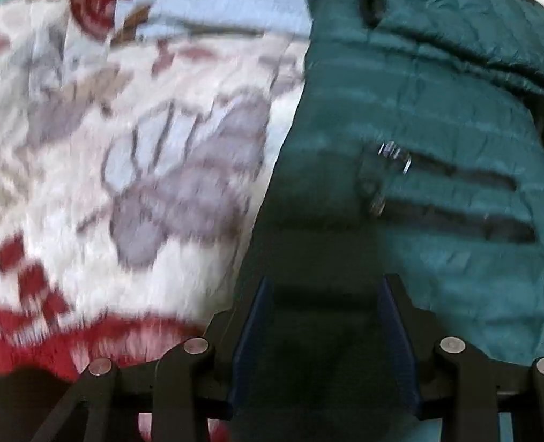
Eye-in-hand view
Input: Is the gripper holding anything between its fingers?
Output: Nothing that can be clearly seen
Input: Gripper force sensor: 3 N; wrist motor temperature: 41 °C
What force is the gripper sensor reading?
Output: The gripper force sensor reads 3 N.
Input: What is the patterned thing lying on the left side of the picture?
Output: A floral fabric or rug
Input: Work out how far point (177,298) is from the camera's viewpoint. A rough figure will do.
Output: 16 cm
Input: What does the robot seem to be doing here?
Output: It seems to be handling a dark green quilted garment laid out on a patterned surface.
